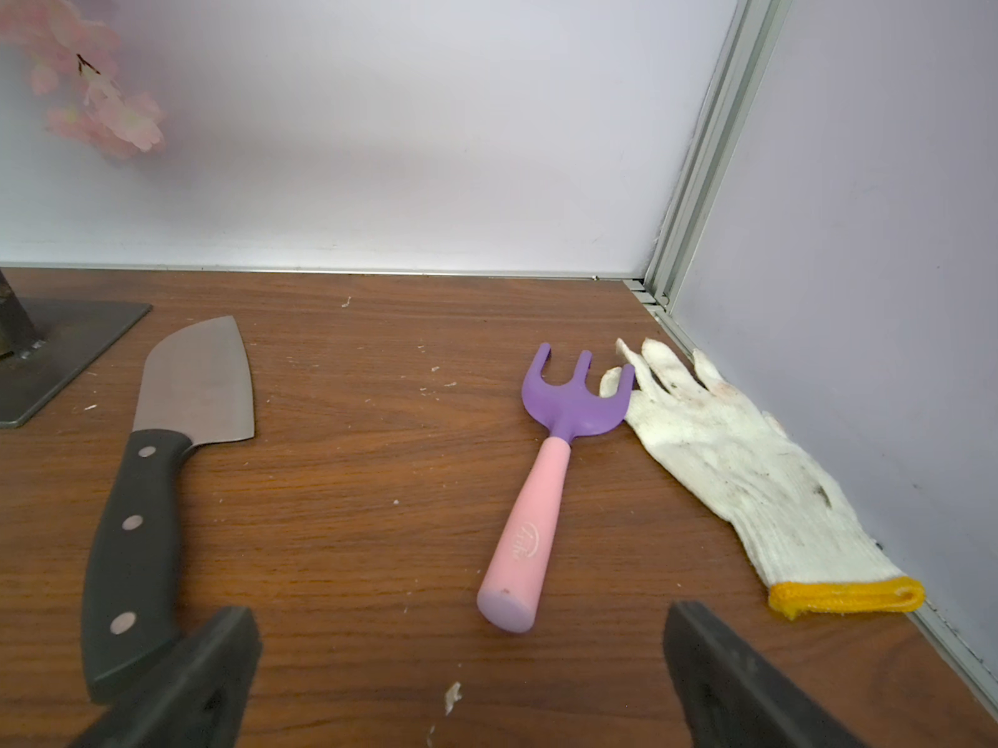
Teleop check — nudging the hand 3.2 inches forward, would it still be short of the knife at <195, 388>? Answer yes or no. yes
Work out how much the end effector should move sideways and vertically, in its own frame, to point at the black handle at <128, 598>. 5.2 inches to the left / 2.6 inches down
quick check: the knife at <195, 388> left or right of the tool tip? left
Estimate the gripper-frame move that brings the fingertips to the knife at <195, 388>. 7.2 inches to the left / 2.1 inches down / 7.9 inches forward
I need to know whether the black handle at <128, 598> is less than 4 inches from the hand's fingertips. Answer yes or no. no
